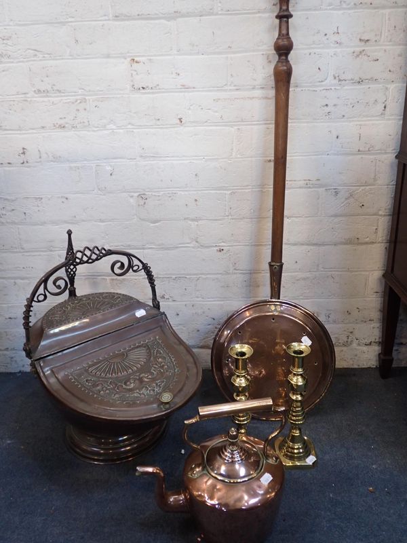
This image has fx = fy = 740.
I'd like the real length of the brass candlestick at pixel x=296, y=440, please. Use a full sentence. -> A ruler laid along the brass candlestick at pixel x=296, y=440 would read about 0.27m.
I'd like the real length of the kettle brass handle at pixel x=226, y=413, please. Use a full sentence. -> A ruler laid along the kettle brass handle at pixel x=226, y=413 would read about 0.17m.
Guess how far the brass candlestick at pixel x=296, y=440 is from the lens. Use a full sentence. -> The brass candlestick at pixel x=296, y=440 has a depth from the camera of 1.61m.
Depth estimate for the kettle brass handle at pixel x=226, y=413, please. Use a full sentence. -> In camera coordinates, the kettle brass handle at pixel x=226, y=413 has a depth of 1.38m.
